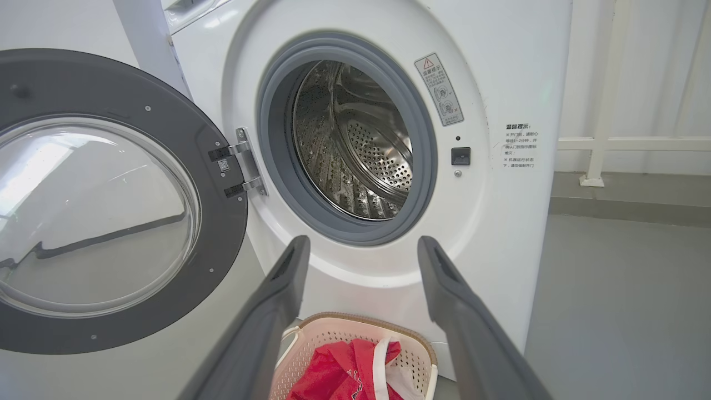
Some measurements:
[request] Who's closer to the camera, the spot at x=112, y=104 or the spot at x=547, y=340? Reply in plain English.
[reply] The spot at x=112, y=104 is closer.
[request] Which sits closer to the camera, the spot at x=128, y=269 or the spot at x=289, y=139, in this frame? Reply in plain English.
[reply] It looks like the spot at x=128, y=269 is nearer.
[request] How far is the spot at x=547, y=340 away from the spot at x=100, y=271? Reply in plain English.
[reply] Around 836 mm.
